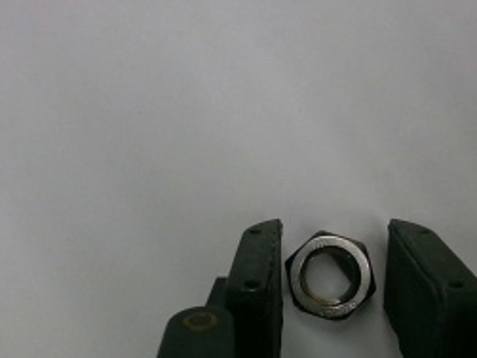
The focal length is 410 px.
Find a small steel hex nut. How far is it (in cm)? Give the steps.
Position in the image: (343, 248)
Opposite edges: (299, 307), (362, 244)
Apparent size = √((362 - 299)² + (307 - 244)²) = 89 px
Physical size ≈ 1.9 cm
Depth = focal length × physical size / apparent size = 410 × 1.9 / 89 = 8.8 cm
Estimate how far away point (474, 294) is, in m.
0.068
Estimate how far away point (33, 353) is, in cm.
11.5
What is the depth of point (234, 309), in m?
0.072
